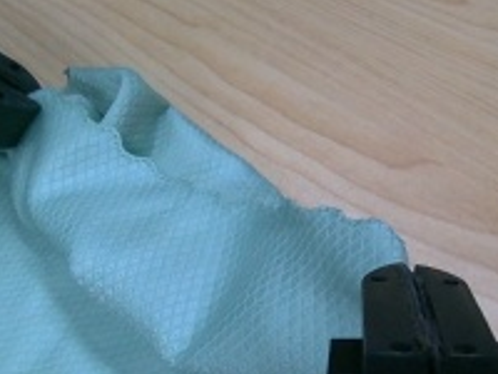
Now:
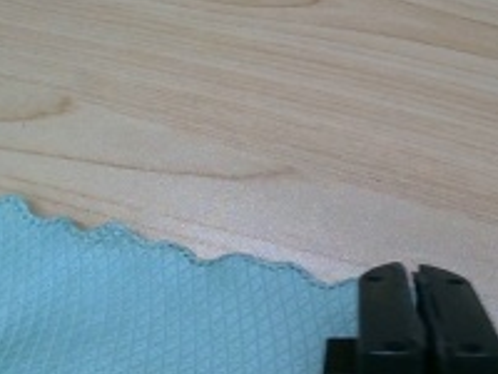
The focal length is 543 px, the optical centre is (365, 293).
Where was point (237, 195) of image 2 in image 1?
out of view
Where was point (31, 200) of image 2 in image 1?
out of view
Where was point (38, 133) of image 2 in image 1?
out of view
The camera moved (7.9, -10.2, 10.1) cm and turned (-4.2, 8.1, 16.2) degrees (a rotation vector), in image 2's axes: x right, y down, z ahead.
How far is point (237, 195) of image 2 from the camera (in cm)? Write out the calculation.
Match in image 1: out of view, so can't triangulate
Estimated depth: about 13.1 cm
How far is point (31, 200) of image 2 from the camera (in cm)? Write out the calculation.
Match in image 1: out of view, so can't triangulate
Estimated depth: about 13.0 cm
